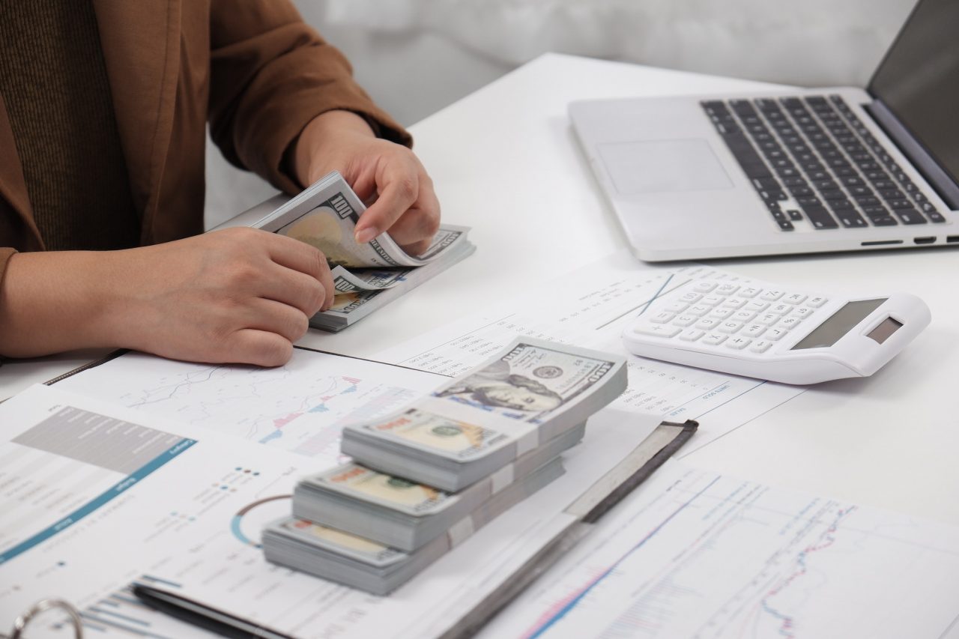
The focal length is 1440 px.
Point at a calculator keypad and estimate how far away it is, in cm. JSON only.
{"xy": [730, 315], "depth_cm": 88.3}
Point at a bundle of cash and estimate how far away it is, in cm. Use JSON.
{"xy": [377, 556], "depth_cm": 66.7}
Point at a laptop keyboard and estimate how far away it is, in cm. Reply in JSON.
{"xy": [818, 164], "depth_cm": 109.6}
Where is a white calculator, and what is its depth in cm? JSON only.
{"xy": [775, 331], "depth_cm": 85.5}
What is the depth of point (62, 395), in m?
0.823
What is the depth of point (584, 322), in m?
0.917
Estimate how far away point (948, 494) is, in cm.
74.4
